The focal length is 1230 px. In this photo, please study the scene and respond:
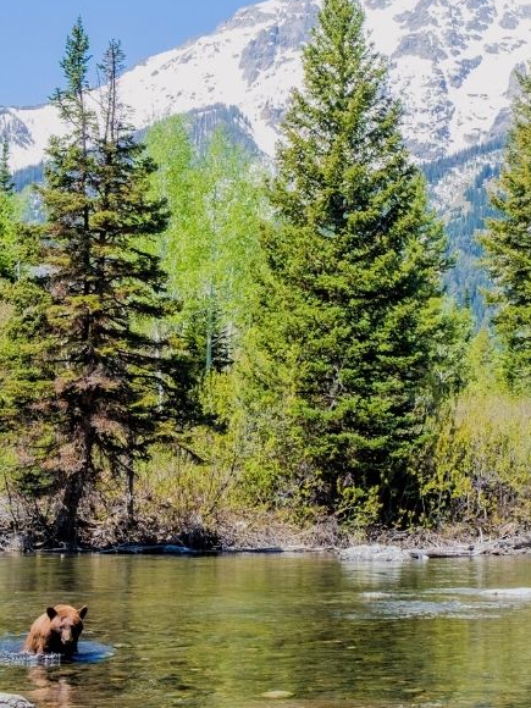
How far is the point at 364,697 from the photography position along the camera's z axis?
1236 centimetres

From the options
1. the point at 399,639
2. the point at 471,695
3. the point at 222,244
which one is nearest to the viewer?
the point at 471,695

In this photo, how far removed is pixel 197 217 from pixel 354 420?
18.1 m

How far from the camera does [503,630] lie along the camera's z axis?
17.9m

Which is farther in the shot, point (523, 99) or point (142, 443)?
point (523, 99)

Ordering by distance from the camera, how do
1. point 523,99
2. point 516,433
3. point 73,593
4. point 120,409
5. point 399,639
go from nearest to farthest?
point 399,639 < point 73,593 < point 120,409 < point 516,433 < point 523,99

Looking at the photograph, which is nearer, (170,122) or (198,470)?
(198,470)

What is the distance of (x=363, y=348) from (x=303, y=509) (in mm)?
5899

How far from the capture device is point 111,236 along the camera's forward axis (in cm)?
3846

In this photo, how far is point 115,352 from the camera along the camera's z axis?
124 ft

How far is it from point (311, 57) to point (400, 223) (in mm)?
8337

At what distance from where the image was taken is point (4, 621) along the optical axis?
18.2 metres

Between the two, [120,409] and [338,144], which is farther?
[338,144]

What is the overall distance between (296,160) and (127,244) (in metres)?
11.8

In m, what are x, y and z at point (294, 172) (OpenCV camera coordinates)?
(1.15, -7.09, 47.76)

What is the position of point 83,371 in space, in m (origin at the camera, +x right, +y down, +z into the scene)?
(-5.53, 0.53, 37.40)

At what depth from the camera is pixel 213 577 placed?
2758cm

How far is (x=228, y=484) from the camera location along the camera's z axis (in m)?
39.5

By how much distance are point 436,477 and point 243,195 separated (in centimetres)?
2250

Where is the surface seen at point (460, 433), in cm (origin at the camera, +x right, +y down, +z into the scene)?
(682, 279, 4301)

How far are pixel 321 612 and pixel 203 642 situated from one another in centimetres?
434

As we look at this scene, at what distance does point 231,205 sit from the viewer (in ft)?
191

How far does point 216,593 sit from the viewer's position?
2344 centimetres
